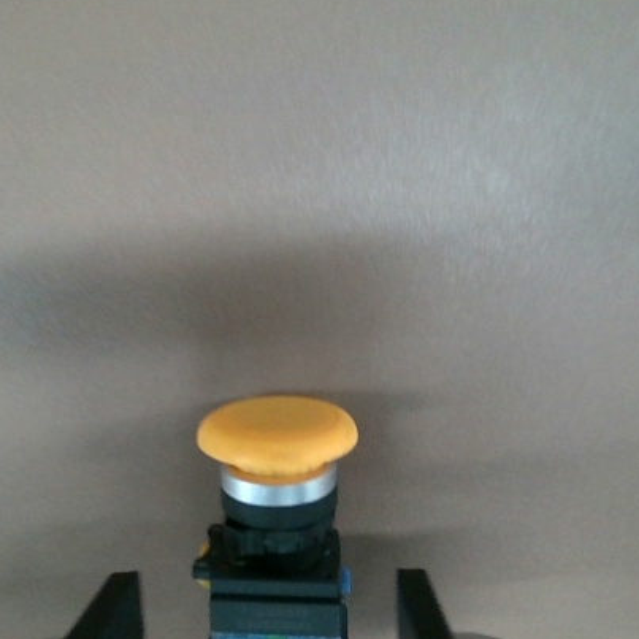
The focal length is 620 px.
Q: Before grasping the tiny orange-capped push button @ column 275, row 552, what lateral and vertical alignment move is needed? Spell it out.
A: Right: zero centimetres, then up: two centimetres
